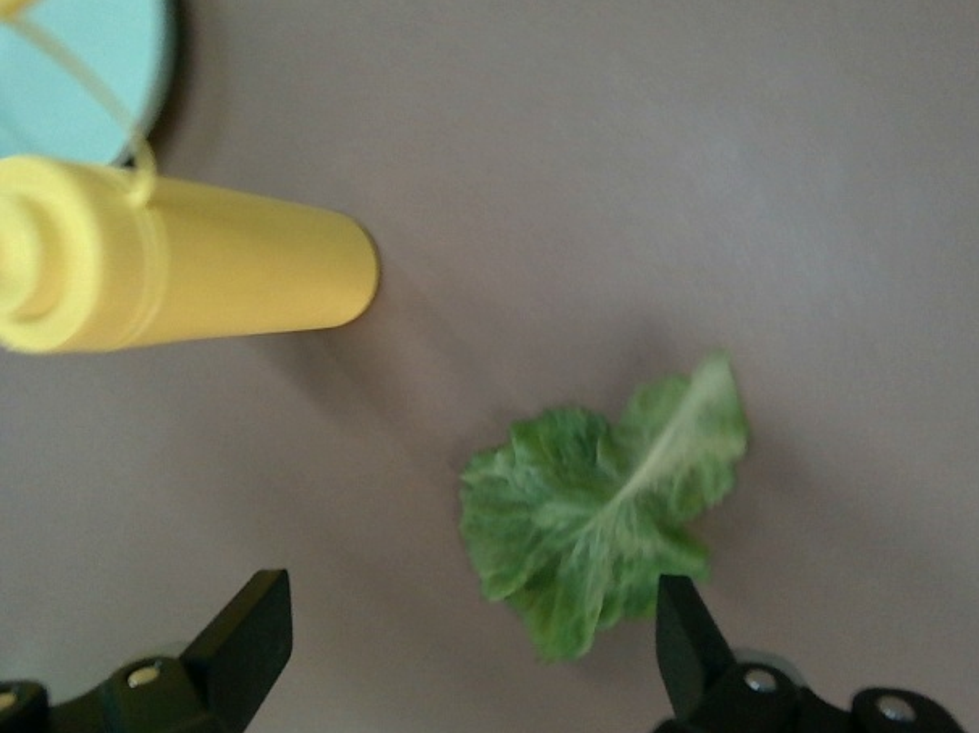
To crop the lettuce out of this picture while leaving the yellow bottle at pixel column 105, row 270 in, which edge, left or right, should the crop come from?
Right

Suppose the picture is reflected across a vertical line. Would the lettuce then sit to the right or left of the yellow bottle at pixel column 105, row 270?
Left

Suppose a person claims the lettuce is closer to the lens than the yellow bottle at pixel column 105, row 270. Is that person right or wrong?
Wrong

